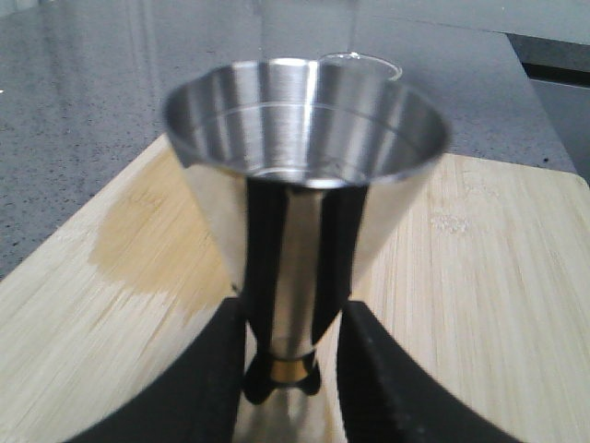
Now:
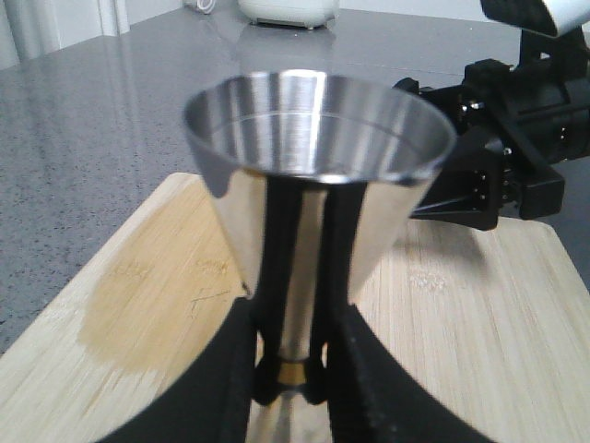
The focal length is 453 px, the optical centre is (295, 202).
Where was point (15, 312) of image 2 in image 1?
[28, 235]
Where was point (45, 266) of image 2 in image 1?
[59, 194]
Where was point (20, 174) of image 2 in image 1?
[37, 108]
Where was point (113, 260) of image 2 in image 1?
[127, 189]
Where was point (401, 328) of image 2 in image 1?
[419, 266]
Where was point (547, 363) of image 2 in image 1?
[572, 307]
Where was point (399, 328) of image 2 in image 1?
[417, 266]
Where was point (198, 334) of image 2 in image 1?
[210, 261]
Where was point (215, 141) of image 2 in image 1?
moved
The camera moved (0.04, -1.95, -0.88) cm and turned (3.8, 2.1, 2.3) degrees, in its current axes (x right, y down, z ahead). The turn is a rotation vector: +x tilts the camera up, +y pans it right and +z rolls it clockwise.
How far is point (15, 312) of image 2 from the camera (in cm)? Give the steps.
Match in image 1: (28, 235)
Lens distortion: small
Without the rotation = (28, 235) rotated by (-3.8, -2.1, -2.3) degrees = (5, 278)
Parallax in y = 278 − 312 = -34 px
Pixels from centre = 278 − 202 = 76 px
Depth = (focal length × move down − pixels from centre × move ahead) ÷ parallax = (453 × (-1.95) − 76 × (-0.88)) ÷ (-34) = (-883.35 − (-66.88)) ÷ (-34) = -816.47 ÷ (-34) = 24.0 cm
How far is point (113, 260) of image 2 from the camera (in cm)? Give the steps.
Match in image 1: (127, 189)
Lens distortion: small
Without the rotation = (127, 189) rotated by (-3.8, -2.1, -2.3) degrees = (108, 226)
Parallax in y = 226 − 260 = -34 px
Pixels from centre = 226 − 202 = 24 px
Depth = (focal length × move down − pixels from centre × move ahead) ÷ parallax = (453 × (-1.95) − 24 × (-0.88)) ÷ (-34) = (-883.35 − (-21.12)) ÷ (-34) = -862.23 ÷ (-34) = 25.4 cm
